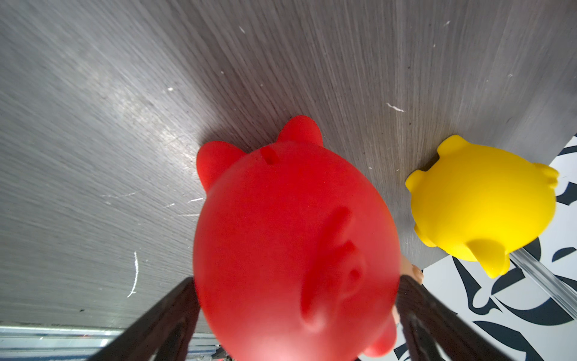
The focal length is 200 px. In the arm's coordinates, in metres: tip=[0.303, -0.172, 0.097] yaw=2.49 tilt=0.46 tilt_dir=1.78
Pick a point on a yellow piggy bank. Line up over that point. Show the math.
Yellow piggy bank: pixel (483, 196)
Going straight down, the gripper lands at: (254, 168)
Error right in the image ≈ 0.183 m
Error up in the image ≈ -0.033 m
Image right, in the arm's axes = (cos(yaw), sin(yaw)) = (cos(2.49), sin(2.49)) = (-0.795, 0.606)
Image up, in the arm's axes = (-sin(yaw), cos(yaw)) = (-0.606, -0.795)
Move = error right · image right + error up · image up = 0.183 · (-0.795, 0.606) + (-0.033) · (-0.606, -0.795) = (-0.125, 0.137) m
Target = tip + move = (0.303, -0.172) + (-0.125, 0.137) = (0.178, -0.035) m
Distance to move = √((-0.125)² + 0.137²) = 0.185 m
Already lined up (within 0.02 m)? 0.185 ≥ 0.02, so no
